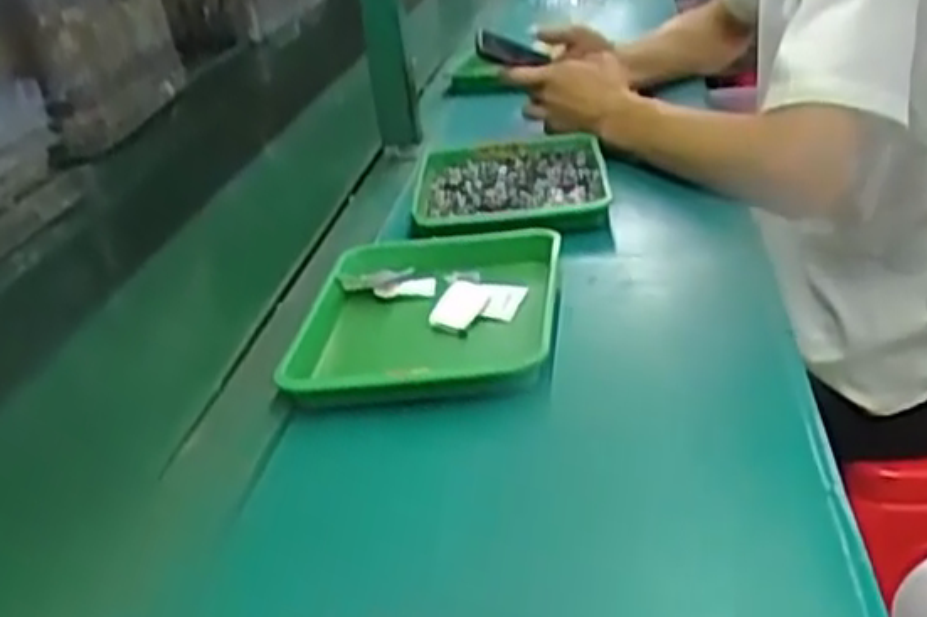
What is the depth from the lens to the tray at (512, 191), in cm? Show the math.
Edge pixels: (415, 188), (609, 181)
True size across the view ≈ 17.1 cm
Size in the image = √((609 − 415)² + (188 − 181)²) = 194 px
Focal length ≈ 1110 px
Depth = focal length × true size ÷ size in the image = 1110 × 17.1 ÷ 194 = 97.8 cm
